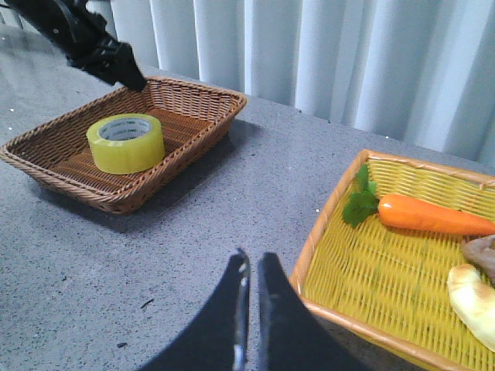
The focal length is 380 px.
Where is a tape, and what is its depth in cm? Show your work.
Position in the image: (110, 141)
Edge pixels: (90, 149), (162, 137)
Apparent size = √((162 − 90)² + (149 − 137)²) = 73 px
Physical size ≈ 10.5 cm
Depth = focal length × physical size ÷ apparent size = 380 × 10.5 ÷ 73 = 54.7 cm
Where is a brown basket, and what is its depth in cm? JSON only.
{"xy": [196, 114], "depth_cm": 71.7}
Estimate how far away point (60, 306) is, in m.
0.40
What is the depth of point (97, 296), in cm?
41.0
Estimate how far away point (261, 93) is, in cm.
84.4
